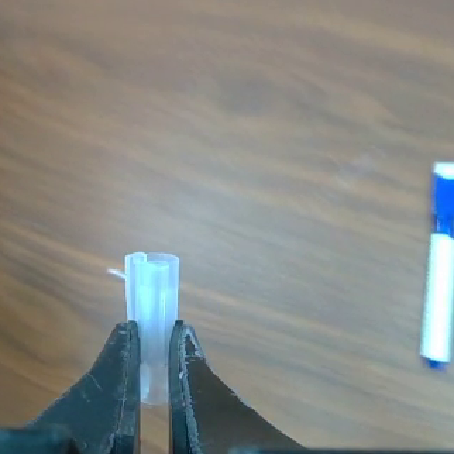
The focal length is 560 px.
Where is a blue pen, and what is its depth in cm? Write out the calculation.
Pixel: (436, 347)
Edge pixels: (435, 367), (450, 163)
Size in pixels = √((450 − 435)² + (367 − 163)²) = 205 px
Physical size ≈ 11.2 cm
Distance from the camera = focal length × physical size ÷ size in pixels = 560 × 11.2 ÷ 205 = 30.6 cm
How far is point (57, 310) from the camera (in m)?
0.40
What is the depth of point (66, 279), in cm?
40.4
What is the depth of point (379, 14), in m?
0.35
